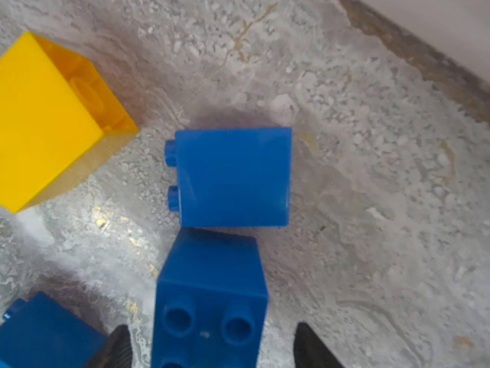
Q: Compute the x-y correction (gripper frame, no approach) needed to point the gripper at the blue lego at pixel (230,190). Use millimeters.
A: 8 to the right; 45 up
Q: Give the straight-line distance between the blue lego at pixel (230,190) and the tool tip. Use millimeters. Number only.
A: 50
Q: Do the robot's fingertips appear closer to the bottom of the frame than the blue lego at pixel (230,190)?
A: yes
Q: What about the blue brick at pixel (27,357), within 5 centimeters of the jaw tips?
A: no
